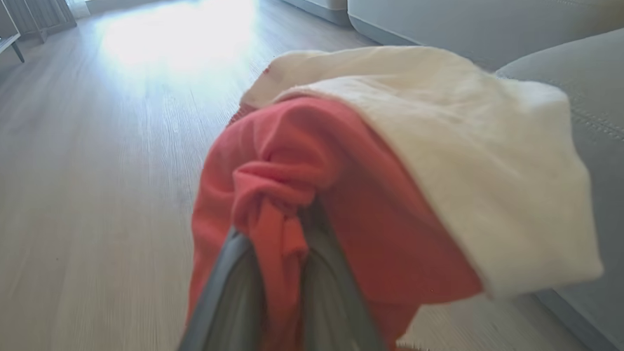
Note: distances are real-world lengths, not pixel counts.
Question: How far is the point at x=591, y=339 located from the point at x=5, y=72?
Answer: roughly 2.61 m

Question: what depth is the point at x=203, y=44 at
Answer: roughly 1.74 m

Question: As seen in the photo, which lies farther from the camera: the point at x=5, y=72 or the point at x=247, y=64?
Answer: the point at x=5, y=72

Question: Need depth of the point at x=591, y=339 from the camera.
Answer: roughly 0.47 m

Question: How much distance lies between the point at x=97, y=41 and the point at x=194, y=19, point to point?
Answer: roughly 0.63 m

Question: Can you tell me whether the point at x=621, y=137 or the point at x=194, y=19 is closer to the camera?
Answer: the point at x=621, y=137

Question: How far away from the viewer does the point at x=97, y=41 sit?
Answer: roughly 2.03 m

